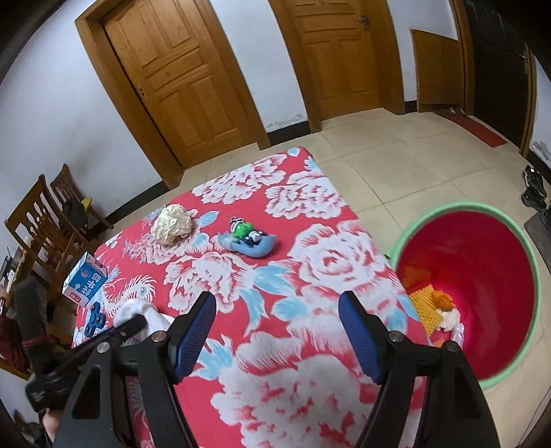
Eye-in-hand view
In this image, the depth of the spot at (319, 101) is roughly 1555 mm.
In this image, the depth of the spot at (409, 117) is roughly 1403 mm.
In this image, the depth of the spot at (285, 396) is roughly 138 mm.
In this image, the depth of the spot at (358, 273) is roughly 187 mm.
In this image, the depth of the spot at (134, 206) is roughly 1768 mm.
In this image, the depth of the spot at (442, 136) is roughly 1131 mm.
